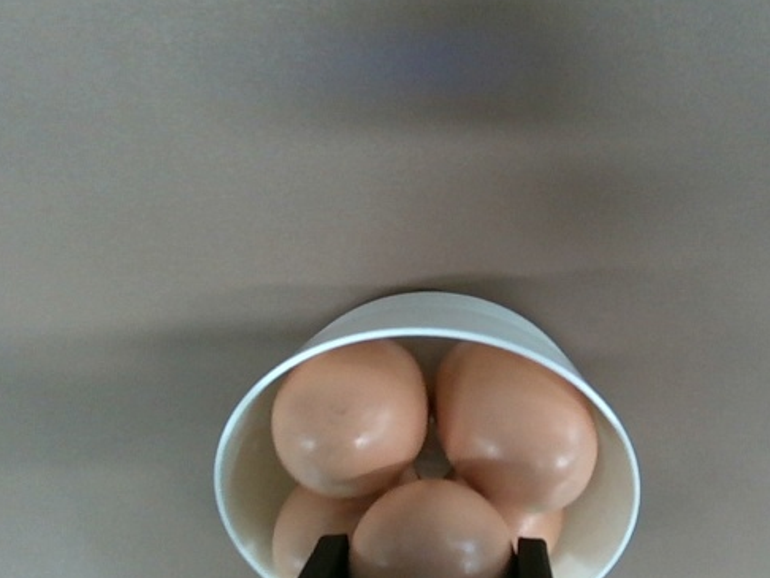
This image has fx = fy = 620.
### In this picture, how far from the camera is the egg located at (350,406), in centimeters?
Close to 15.4 centimeters.

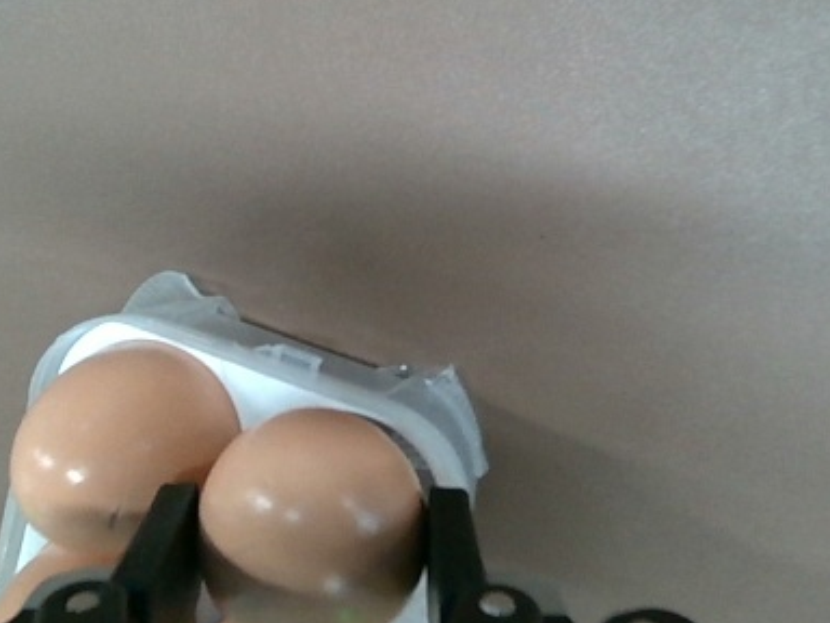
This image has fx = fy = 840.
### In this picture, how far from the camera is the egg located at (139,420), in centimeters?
Close to 15.8 centimeters.

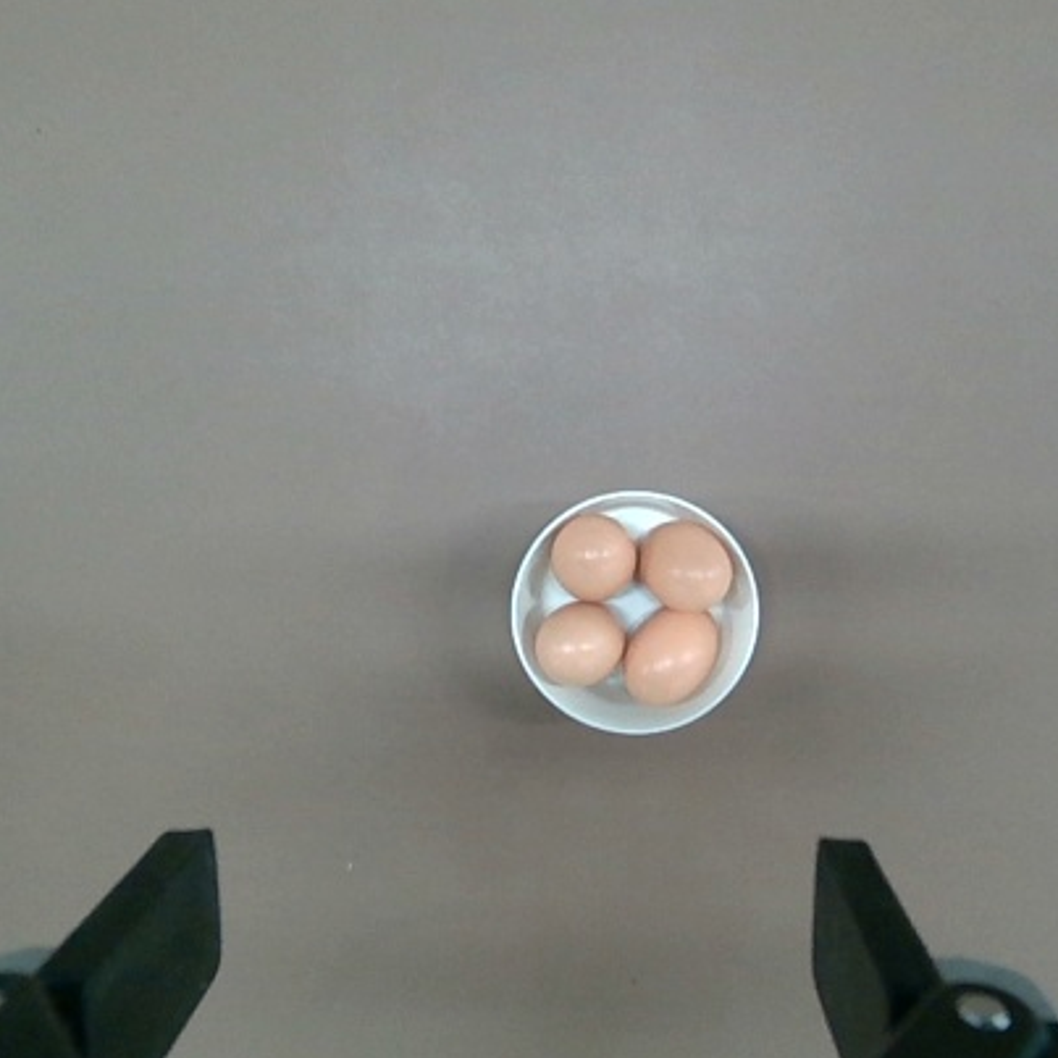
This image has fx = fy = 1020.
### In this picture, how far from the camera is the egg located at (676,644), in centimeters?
Close to 49.3 centimeters.

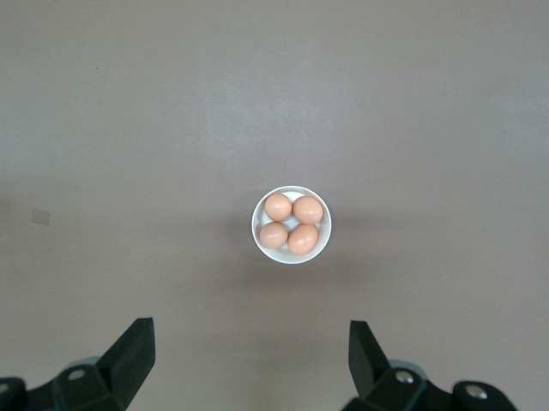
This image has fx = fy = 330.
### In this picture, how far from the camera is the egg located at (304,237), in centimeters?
Close to 50.2 centimeters.

